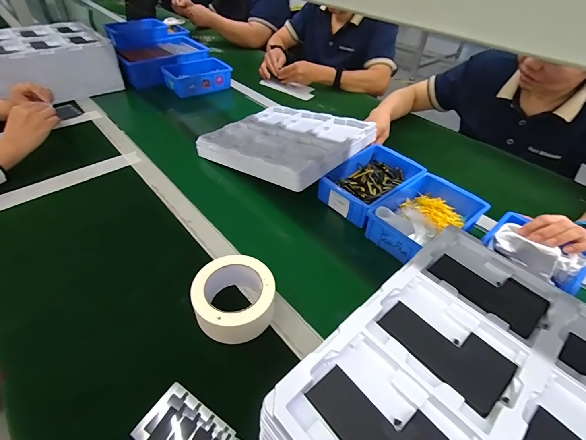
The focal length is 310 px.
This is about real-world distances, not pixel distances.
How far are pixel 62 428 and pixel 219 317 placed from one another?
0.896 ft

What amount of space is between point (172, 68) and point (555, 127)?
1054 millimetres

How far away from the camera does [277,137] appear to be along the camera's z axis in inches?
27.53

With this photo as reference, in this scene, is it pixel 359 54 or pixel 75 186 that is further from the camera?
pixel 359 54

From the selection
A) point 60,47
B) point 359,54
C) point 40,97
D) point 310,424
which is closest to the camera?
point 310,424

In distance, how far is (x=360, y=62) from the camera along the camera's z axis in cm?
111.0

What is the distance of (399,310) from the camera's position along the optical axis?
31.9 centimetres

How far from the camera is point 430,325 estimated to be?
0.311 meters

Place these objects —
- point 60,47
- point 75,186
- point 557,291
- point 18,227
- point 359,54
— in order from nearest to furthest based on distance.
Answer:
point 557,291
point 18,227
point 75,186
point 60,47
point 359,54

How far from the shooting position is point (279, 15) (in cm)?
139.4

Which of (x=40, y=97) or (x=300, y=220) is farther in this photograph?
(x=40, y=97)

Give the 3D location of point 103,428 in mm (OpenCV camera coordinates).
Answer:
(-267, 294, 434)

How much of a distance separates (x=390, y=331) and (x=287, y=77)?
93.5cm

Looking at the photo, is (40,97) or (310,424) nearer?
(310,424)

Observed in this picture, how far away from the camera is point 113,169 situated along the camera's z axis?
27.08 inches

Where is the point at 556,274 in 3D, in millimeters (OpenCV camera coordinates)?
(403, 83, 496)

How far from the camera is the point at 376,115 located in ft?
2.519

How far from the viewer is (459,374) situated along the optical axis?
27.9 cm

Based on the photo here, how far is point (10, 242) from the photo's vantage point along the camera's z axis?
0.523 m

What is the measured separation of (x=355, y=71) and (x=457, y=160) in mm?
475

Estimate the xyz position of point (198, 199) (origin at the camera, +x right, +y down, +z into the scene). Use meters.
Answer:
(-0.228, -0.049, 0.751)

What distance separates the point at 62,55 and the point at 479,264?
1.152 m

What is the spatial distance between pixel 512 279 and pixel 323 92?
0.868 meters
